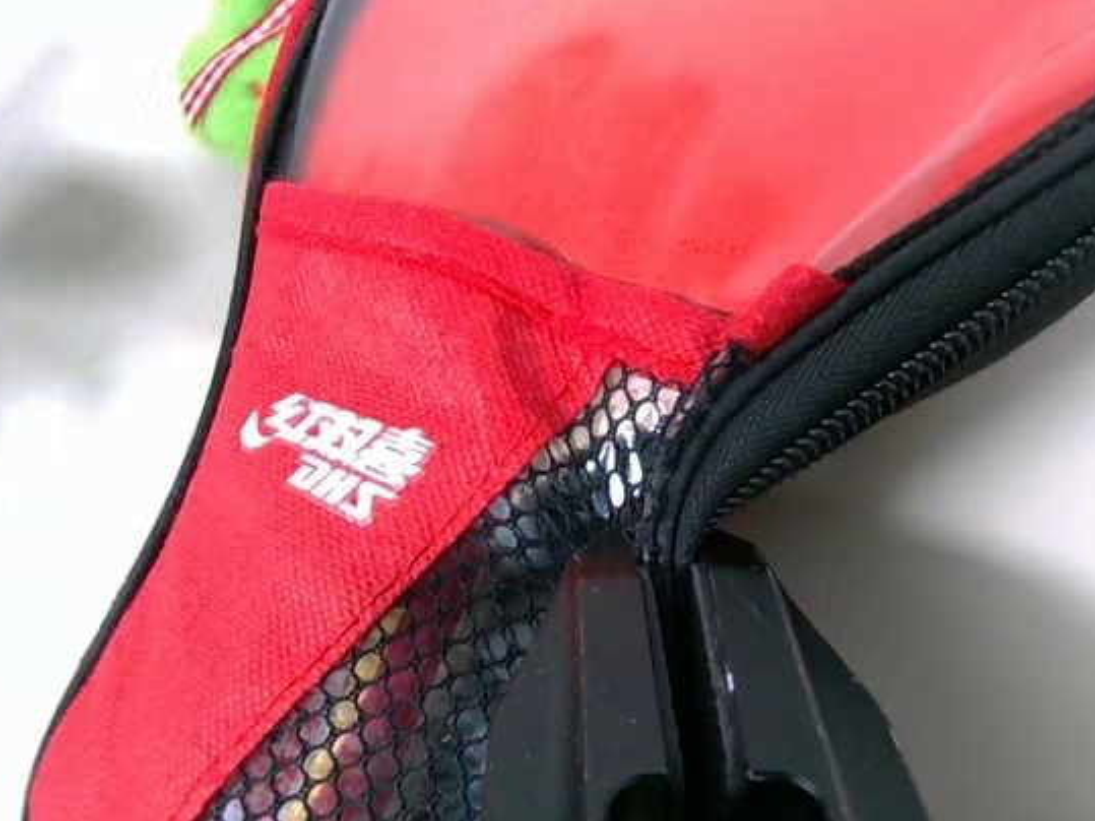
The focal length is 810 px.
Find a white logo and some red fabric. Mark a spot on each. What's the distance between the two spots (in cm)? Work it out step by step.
White logo: pixel (354, 462), depth ≈ 11.2 cm
Red fabric: pixel (409, 318), depth ≈ 12.0 cm
Difference in the image plane ≈ 2.3 cm
Depth difference = 12.0 - 11.2 = 0.8 cm
Straight-line distance = √(difference in the image plane² + depth difference²) = √(2.3² + 0.8²) = 2.4 cm
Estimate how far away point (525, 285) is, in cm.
11.3
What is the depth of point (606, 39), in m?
0.128
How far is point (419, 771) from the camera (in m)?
0.099
